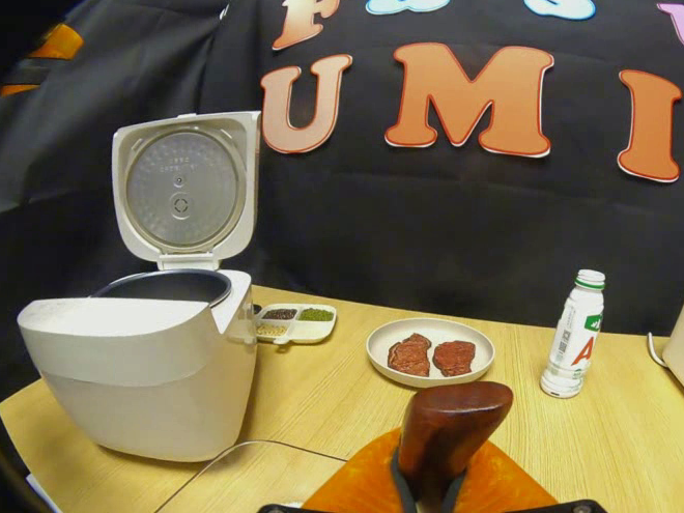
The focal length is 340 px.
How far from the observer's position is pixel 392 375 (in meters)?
0.428

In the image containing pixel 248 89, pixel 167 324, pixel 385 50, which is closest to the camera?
pixel 167 324

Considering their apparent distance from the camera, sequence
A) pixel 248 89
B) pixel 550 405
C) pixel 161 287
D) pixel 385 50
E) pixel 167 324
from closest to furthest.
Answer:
1. pixel 167 324
2. pixel 550 405
3. pixel 161 287
4. pixel 385 50
5. pixel 248 89

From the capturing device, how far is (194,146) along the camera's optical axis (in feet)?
1.365

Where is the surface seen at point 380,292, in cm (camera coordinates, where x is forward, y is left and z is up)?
(84.0, -9.8, -10.5)

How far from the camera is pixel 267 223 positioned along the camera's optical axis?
0.965 meters

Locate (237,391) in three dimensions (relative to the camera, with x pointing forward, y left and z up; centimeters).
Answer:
(31.9, 12.0, -15.7)

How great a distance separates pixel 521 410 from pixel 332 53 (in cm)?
98.5

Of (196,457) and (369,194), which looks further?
(369,194)

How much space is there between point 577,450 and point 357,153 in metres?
0.789

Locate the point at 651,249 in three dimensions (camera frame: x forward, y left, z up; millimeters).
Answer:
(492, -661, 34)

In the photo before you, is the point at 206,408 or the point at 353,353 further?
the point at 353,353

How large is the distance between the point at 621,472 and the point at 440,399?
0.320 metres

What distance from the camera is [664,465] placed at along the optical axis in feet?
0.483

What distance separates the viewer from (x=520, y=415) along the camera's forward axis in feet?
1.037

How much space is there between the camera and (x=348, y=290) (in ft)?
2.896

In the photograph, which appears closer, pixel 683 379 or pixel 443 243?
pixel 683 379

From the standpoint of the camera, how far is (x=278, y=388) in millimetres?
432

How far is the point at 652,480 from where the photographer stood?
5.47 inches

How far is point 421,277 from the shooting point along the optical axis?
779 millimetres

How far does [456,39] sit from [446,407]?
2.818 feet

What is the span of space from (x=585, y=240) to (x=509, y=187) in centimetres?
21.7

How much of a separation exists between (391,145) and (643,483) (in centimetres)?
82.8
